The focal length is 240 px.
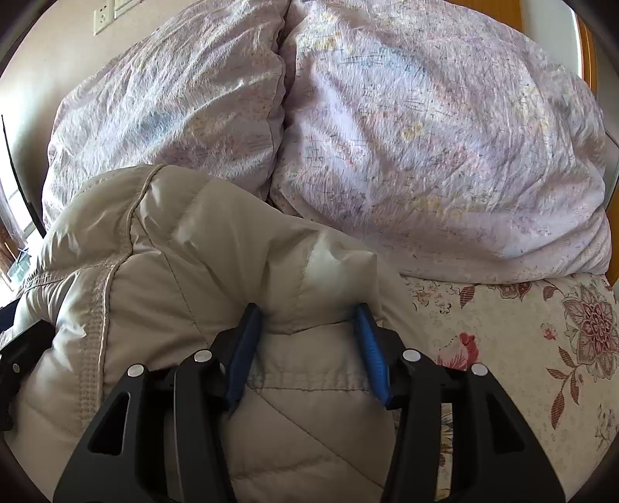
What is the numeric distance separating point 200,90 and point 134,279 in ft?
0.670

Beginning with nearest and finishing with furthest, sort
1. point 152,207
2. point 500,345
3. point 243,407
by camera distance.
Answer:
point 243,407 → point 152,207 → point 500,345

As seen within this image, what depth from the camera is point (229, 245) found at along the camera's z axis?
4.55 inches

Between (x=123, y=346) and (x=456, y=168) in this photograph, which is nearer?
(x=123, y=346)

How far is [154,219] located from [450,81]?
25.1 cm

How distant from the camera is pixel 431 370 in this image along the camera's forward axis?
0.208 ft

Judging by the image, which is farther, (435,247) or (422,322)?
(435,247)

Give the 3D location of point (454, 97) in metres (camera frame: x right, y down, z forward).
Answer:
(0.126, -0.133, 0.145)

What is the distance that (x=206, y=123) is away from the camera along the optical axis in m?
0.195

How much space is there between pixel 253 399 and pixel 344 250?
0.086 meters

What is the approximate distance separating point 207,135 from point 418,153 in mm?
198

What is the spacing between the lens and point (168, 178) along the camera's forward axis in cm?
12.5

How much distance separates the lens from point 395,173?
0.638 feet

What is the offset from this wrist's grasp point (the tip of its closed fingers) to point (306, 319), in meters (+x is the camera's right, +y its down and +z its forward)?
(-0.002, -0.002, -0.014)

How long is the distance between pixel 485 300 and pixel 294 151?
246 mm

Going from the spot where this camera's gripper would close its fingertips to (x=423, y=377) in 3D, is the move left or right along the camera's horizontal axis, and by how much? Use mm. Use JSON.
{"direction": "right", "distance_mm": 35}

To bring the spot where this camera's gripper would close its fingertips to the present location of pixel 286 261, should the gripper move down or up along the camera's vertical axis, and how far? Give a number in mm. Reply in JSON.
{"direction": "up", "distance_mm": 31}

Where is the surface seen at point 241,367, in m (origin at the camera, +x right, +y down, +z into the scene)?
(-0.025, 0.044, 0.080)

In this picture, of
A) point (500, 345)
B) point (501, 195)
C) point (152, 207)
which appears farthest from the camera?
point (501, 195)

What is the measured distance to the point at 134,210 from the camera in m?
0.112

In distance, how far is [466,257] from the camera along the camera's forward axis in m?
0.202

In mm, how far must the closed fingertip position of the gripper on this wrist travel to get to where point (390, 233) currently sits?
129

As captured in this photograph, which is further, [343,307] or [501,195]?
[501,195]

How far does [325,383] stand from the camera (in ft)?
0.294

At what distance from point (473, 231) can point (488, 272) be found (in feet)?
0.156

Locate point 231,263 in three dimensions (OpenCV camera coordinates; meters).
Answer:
(-0.038, 0.006, 0.114)

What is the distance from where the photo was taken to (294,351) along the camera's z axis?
0.343ft
